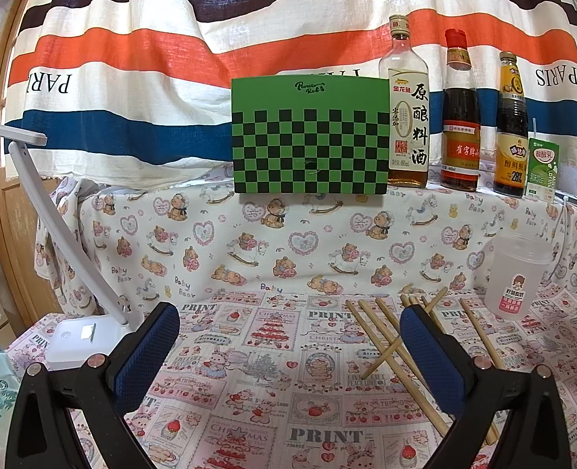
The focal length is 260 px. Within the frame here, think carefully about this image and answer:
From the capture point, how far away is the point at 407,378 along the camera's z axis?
7.75 inches

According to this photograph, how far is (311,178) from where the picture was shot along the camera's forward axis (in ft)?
0.918

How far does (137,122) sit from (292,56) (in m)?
0.243

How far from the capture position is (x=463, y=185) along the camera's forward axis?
31.6cm

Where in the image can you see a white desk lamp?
[72,337]

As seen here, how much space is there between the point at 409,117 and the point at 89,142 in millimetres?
454

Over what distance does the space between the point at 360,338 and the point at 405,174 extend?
0.216m

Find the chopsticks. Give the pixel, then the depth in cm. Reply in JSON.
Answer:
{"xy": [391, 341], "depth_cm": 25.0}

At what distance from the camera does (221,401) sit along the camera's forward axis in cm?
18.0

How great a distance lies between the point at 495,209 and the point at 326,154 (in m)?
0.265

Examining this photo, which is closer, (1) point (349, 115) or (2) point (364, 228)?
(1) point (349, 115)

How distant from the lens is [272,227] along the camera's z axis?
32.4 centimetres

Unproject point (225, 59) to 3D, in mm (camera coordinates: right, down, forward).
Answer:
(-88, -244, 299)

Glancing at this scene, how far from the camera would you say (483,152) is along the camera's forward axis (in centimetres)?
32.6

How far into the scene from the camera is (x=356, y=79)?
23.6 cm

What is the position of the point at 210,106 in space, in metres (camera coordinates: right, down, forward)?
(-0.109, -0.177, 0.321)

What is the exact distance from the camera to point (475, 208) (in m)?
0.294

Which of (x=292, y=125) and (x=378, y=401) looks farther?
(x=292, y=125)

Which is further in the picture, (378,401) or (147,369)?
(378,401)
